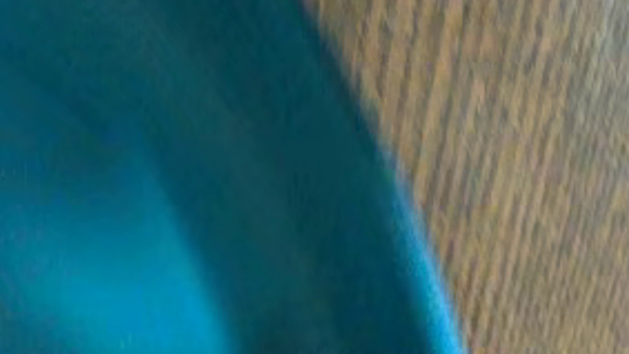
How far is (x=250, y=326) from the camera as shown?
0.109 m

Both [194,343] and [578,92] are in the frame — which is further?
[194,343]

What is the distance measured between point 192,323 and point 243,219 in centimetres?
1.9

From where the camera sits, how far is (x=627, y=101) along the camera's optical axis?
8.9 cm

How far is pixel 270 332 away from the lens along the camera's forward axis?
0.355ft

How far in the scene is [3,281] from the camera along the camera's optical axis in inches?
4.63

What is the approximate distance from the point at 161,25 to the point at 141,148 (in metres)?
0.017

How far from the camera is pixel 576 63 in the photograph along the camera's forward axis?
3.55 inches

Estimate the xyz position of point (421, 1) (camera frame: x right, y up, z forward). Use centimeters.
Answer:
(1.4, 2.2, 9.4)

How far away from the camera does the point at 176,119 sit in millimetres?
107

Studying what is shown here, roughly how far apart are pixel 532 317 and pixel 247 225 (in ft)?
0.141

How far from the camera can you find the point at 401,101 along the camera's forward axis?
9.6 cm

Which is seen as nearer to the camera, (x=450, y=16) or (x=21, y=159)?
(x=450, y=16)

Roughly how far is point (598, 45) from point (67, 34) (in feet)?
0.238

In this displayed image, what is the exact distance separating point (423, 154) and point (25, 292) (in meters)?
0.066

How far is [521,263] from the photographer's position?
96 mm

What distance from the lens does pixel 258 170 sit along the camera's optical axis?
0.105 metres

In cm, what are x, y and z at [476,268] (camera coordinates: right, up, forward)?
(2.3, -1.3, 9.8)

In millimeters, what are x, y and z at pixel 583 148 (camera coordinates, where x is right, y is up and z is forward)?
(35, 4, 92)

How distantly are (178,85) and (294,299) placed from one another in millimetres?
34
